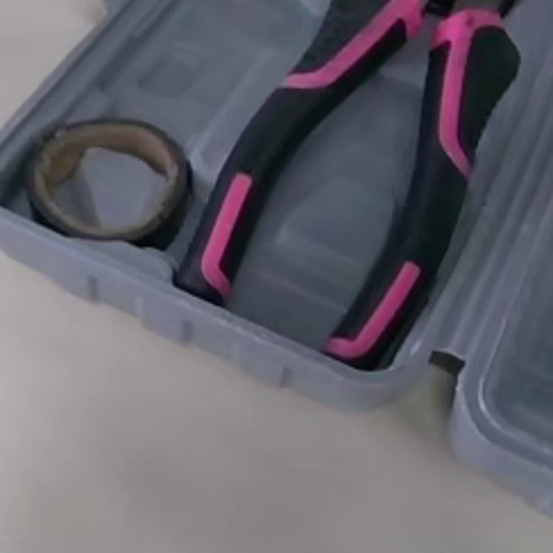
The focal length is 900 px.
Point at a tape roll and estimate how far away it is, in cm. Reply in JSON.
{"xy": [57, 159], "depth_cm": 23.3}
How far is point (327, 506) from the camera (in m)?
0.198
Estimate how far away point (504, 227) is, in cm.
22.4
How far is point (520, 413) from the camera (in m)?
0.193
